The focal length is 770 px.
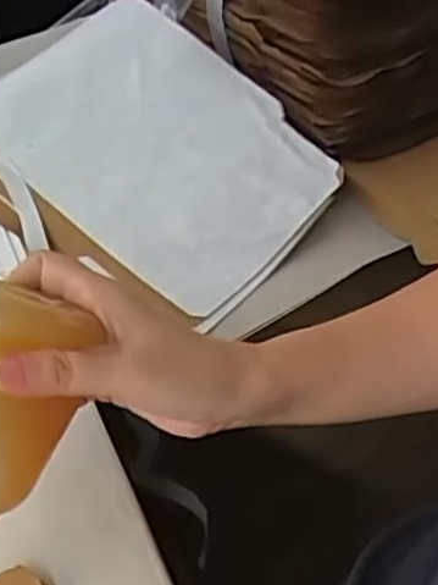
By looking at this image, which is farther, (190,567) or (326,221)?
(190,567)

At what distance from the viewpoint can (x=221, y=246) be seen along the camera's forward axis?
22.50 inches

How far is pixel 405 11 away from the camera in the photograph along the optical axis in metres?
0.574

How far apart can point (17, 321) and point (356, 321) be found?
19.8 cm

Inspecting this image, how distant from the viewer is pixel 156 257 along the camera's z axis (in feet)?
1.874

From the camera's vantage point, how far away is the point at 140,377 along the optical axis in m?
0.356

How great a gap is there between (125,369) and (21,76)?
38.6cm

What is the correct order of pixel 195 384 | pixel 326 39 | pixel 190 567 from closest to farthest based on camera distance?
pixel 195 384 < pixel 326 39 < pixel 190 567

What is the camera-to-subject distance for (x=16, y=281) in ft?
1.278

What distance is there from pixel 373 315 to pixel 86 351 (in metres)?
0.180

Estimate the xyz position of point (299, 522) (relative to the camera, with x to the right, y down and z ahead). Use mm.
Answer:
(87, 245, 834)

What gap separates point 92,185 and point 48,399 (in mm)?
283

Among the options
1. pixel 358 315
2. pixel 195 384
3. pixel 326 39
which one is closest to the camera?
pixel 195 384

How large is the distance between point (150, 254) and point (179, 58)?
0.166 m

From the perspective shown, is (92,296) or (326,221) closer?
(92,296)

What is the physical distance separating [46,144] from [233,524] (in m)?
0.439

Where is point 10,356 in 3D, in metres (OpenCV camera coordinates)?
(-0.090, 0.027, 0.341)

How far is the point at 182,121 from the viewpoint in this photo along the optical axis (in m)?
0.610

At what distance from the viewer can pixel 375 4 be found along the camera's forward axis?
0.557 meters

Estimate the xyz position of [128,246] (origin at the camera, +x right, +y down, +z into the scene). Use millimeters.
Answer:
(-67, -35, 576)

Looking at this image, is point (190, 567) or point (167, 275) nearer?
point (167, 275)

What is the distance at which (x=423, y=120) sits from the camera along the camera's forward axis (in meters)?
0.647

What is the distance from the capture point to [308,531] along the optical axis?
837mm
